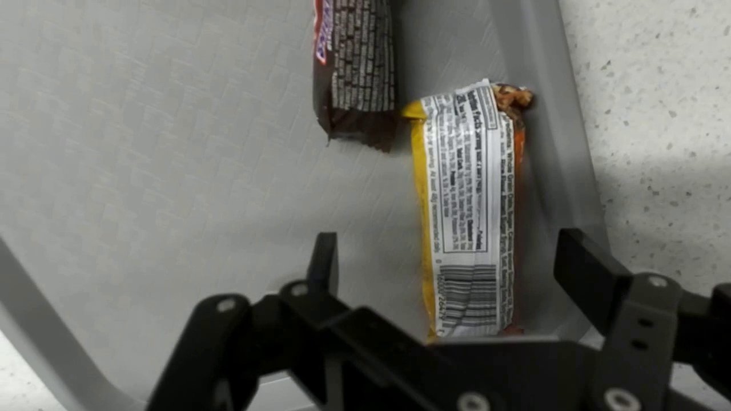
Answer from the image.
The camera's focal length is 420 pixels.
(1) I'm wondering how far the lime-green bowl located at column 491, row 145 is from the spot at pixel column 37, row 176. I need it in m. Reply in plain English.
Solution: I can't see the lime-green bowl here.
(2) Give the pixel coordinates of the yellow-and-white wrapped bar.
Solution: column 468, row 206
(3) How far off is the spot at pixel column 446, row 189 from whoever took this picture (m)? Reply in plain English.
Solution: The distance between the lens and the spot at pixel column 446, row 189 is 0.163 m.
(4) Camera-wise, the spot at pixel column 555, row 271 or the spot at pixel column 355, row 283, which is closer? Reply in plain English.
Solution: Of the spot at pixel column 555, row 271 and the spot at pixel column 355, row 283, the camera is closer to the spot at pixel column 555, row 271.
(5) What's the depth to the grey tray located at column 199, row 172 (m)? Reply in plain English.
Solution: As far as I can tell, the grey tray located at column 199, row 172 is 0.197 m from the camera.
